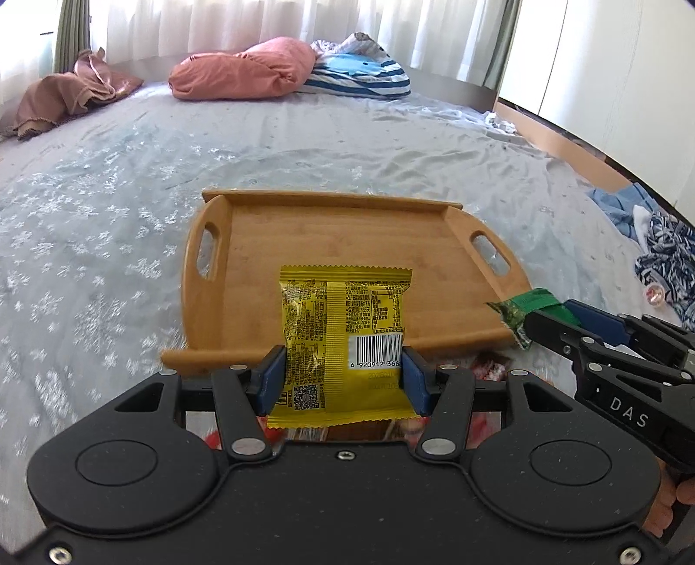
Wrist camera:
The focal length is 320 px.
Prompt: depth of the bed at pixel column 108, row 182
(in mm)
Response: approx. 403 mm

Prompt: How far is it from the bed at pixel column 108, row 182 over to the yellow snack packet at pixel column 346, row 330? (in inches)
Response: approx. 19.2 in

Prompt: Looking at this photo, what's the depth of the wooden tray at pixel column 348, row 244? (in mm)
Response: approx. 373 mm

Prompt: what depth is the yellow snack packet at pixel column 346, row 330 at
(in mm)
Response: approx. 151 mm

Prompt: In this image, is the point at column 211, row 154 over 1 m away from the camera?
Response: no

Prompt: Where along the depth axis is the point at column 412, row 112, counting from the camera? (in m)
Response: approx. 1.084 m

